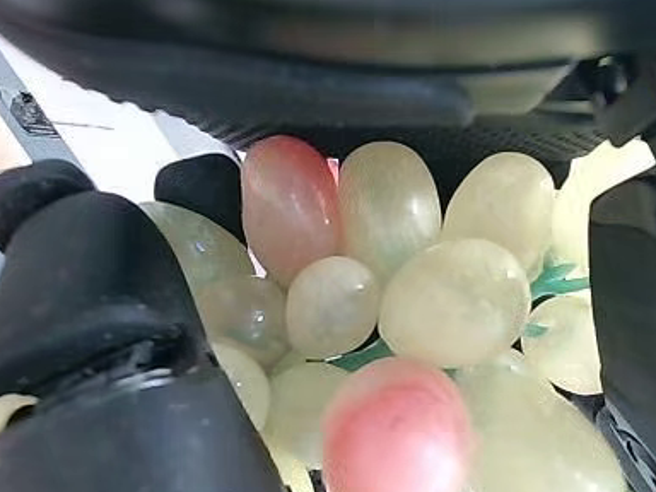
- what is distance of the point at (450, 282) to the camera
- 0.081 m.
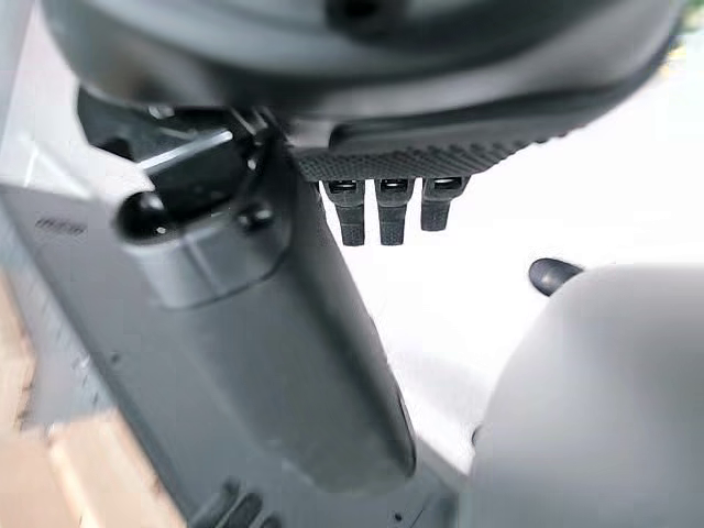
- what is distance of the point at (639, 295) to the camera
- 0.149 m.
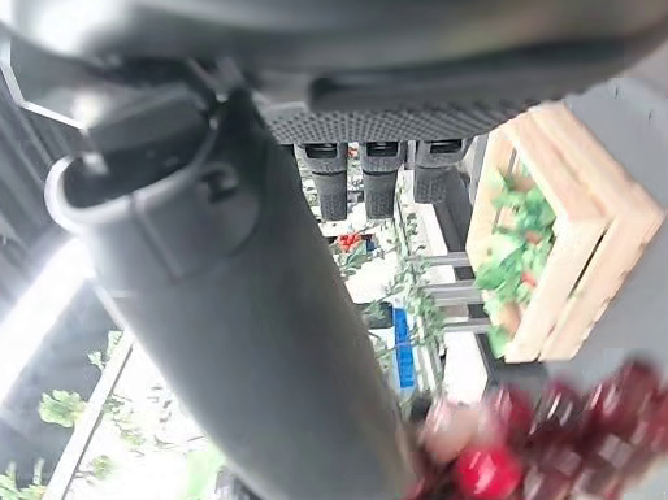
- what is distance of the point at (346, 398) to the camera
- 0.065 m.
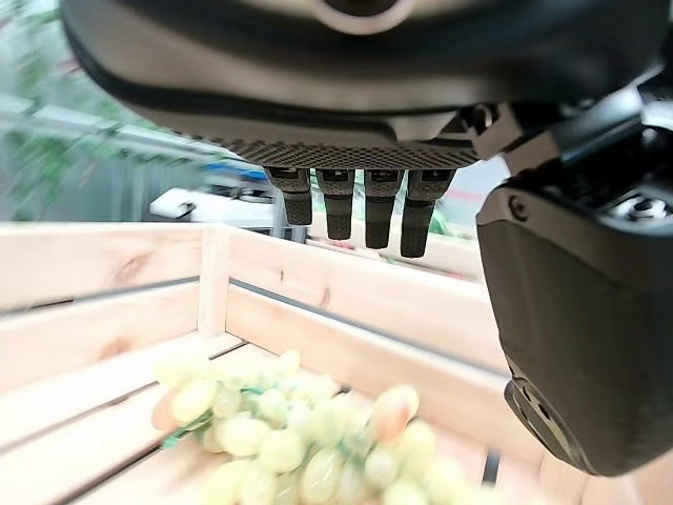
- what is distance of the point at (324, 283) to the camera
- 0.349 m.
